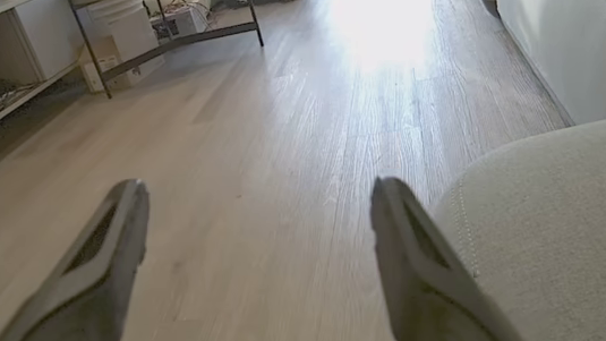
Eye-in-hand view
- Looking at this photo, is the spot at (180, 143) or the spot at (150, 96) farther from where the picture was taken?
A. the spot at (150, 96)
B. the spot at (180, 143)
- A
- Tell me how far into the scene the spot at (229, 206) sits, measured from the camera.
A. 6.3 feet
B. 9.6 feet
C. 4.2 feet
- C
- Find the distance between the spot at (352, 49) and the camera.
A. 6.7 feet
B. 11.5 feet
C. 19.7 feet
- A
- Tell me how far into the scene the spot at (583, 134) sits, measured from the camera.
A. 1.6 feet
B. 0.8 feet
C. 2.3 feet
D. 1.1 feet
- A
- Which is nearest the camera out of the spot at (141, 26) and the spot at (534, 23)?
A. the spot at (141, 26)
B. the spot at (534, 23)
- B
